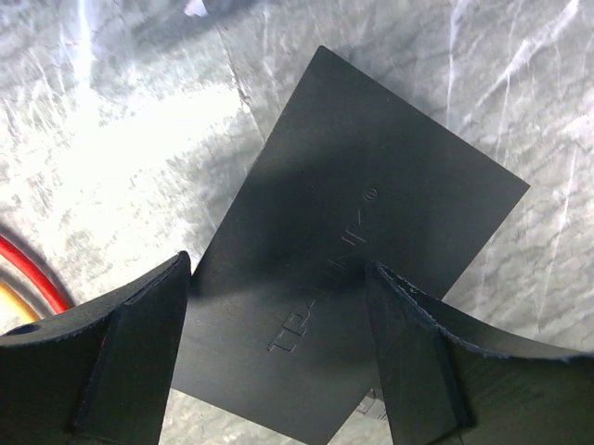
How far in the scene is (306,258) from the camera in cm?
14.8

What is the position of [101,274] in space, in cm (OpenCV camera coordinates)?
(-9.4, 2.4, 17.5)

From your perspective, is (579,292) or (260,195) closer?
(260,195)

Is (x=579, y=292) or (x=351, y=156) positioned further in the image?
(x=579, y=292)

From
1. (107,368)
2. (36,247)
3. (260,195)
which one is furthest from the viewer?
(36,247)

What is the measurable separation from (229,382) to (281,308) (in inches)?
1.79

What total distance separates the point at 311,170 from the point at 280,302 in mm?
57

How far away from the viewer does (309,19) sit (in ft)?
0.472

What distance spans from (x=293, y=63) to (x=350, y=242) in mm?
77

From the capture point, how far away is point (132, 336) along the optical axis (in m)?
0.094

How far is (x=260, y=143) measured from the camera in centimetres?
15.8

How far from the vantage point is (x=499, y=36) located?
5.82 inches

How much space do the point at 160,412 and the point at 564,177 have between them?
0.639ft

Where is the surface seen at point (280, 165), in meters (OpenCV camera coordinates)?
(-0.006, -0.022, 0.136)

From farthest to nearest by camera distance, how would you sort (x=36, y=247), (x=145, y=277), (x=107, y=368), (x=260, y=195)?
(x=36, y=247) → (x=260, y=195) → (x=145, y=277) → (x=107, y=368)

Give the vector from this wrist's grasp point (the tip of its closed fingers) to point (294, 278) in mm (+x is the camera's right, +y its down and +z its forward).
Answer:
(5, 5, 1)

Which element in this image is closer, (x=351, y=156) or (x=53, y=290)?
(x=351, y=156)

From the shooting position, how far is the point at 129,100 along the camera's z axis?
15.1cm

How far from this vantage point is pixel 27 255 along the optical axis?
17.1 cm

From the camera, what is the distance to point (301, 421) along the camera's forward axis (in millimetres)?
175

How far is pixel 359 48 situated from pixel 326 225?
74 millimetres

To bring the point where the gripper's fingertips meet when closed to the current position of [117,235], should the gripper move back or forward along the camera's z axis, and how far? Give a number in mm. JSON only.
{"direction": "forward", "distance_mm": 20}

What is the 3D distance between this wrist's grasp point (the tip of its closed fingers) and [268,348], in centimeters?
3.9

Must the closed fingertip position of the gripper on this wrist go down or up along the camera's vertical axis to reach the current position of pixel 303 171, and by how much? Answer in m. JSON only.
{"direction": "up", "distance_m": 0.038}

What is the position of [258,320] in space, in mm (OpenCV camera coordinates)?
(-16, 41, 156)

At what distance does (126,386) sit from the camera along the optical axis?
0.091 metres

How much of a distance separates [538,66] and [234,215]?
0.466ft
